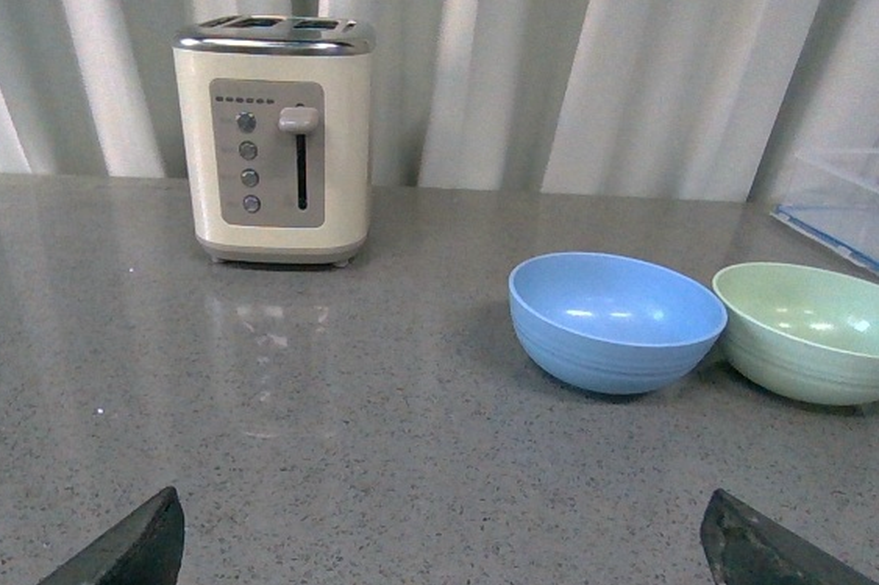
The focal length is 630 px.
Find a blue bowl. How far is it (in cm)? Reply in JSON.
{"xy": [617, 322], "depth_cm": 44.6}
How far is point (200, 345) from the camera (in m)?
0.433
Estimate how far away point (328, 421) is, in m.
0.364
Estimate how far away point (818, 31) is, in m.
0.703
